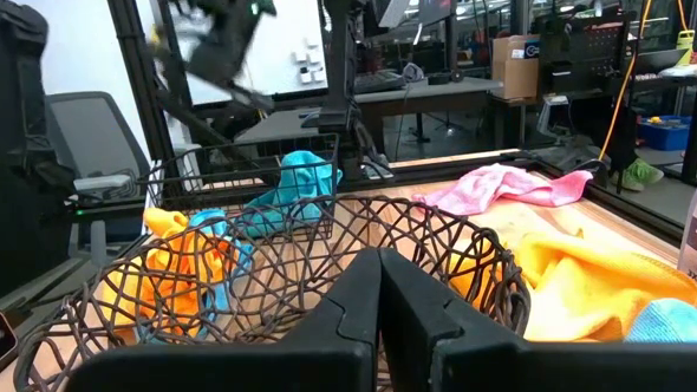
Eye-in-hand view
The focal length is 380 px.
- how far pixel (552, 49) from pixel (429, 7)
Give it in metres.
= 1.70
- Please report the distance between the lens and pixel (63, 43). Give it in metres.
= 2.60
- Which is more close to camera, pixel (429, 7) or pixel (665, 54)?
= pixel (429, 7)
- what is distance of pixel (540, 320) to the camera
Give it in metres.
= 0.30
- Can you tell how far pixel (564, 83) is from the camera in metres?
= 2.52
